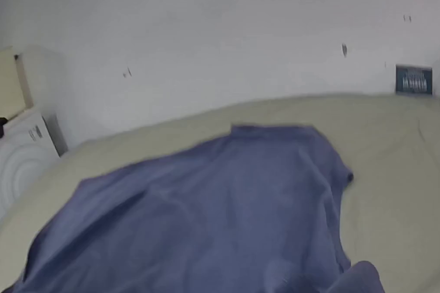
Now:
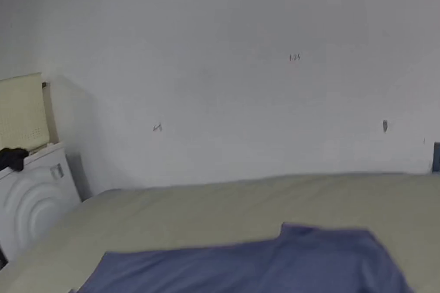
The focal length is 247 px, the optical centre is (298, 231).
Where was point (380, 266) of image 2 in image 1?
[316, 147]
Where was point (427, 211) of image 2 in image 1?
[378, 116]
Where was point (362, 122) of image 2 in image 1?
[321, 47]
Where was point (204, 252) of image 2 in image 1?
[163, 159]
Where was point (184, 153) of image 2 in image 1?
[152, 94]
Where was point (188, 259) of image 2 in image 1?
[149, 167]
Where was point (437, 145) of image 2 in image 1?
[399, 68]
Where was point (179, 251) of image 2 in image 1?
[142, 164]
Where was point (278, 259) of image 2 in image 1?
[224, 151]
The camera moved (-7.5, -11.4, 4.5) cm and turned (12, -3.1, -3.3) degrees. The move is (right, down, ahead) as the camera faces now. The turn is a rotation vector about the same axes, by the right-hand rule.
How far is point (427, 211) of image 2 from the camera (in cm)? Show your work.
Same point in image 1: (378, 116)
Lens distortion: too large to triangulate
Depth ≈ 59.5 cm
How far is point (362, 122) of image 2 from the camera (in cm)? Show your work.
Same point in image 1: (321, 47)
Lens distortion: too large to triangulate
Depth ≈ 88.9 cm
